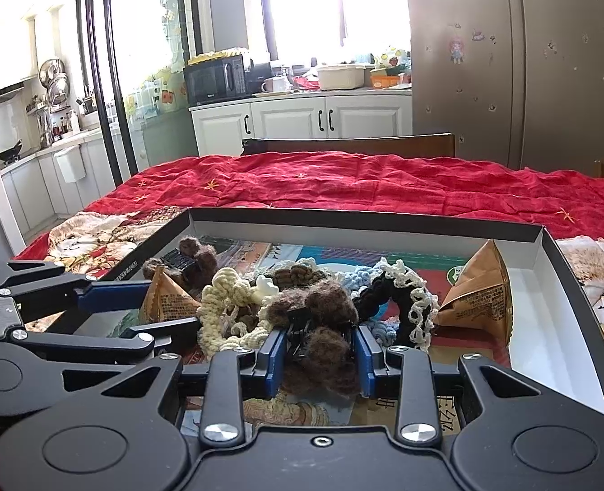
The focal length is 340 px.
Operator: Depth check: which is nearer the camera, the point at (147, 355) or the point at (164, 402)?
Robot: point at (164, 402)
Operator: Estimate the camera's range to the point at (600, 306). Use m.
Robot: 0.174
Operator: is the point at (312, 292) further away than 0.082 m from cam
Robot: yes
